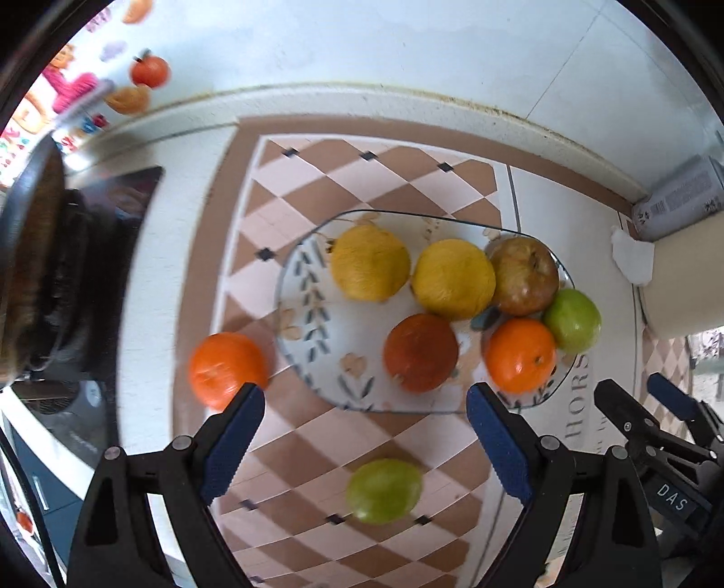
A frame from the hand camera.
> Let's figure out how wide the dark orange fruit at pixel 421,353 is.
2.1 inches.
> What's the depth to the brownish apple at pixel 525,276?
7.1 inches.
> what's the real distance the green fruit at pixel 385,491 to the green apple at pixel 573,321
7.7 inches.
